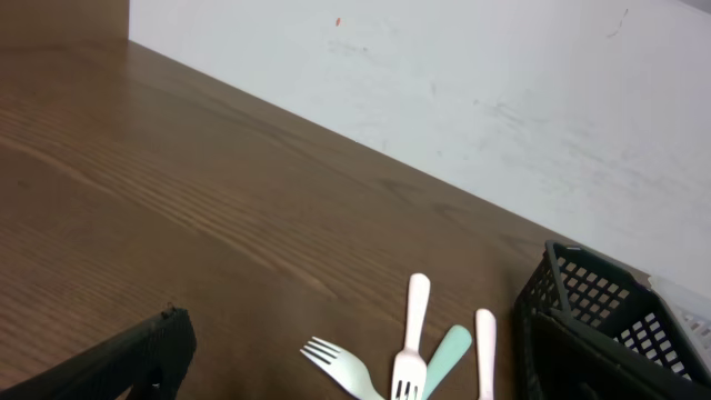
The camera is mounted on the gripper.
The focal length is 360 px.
Operator: Say which is nearer to the lens: the spot at [509, 340] or the spot at [202, 373].
Robot: the spot at [202, 373]
Operator: Say which is nearer to the lens: the spot at [593, 26] or the spot at [627, 216].
Robot: the spot at [593, 26]
Operator: Say which is nearer to the lens: the spot at [182, 362] or the spot at [173, 287].
Robot: the spot at [182, 362]
Operator: camera to the spot at [613, 121] distance pls
Use centimetres.
Robot: ~50.3 cm
Operator: Say how far the spot at [173, 287] is from the spot at [509, 340]. Use centimetres.
Robot: ~32.4 cm
